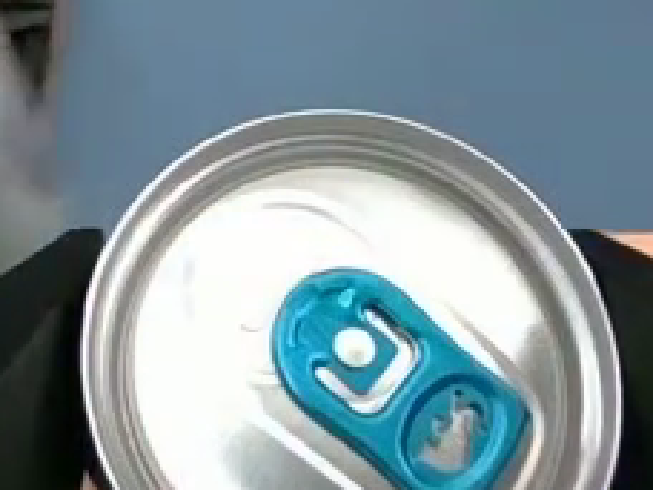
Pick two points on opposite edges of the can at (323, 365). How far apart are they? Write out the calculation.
Real size ≈ 5.2 cm
Opposite edges: (84, 365), (617, 365)
Apparent size = 617 − 84 = 533 px
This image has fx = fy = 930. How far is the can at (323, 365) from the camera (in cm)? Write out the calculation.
Distance = focal length × real size / apparent size = 930 × 5.2 / 533 = 9.1 cm
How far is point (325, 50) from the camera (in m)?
0.511
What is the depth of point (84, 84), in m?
0.506
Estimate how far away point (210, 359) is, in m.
0.093
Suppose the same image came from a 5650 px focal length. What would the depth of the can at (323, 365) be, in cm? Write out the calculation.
Distance = focal length × real size / apparent size = 5650 × 5.2 / 533 = 55.1 cm
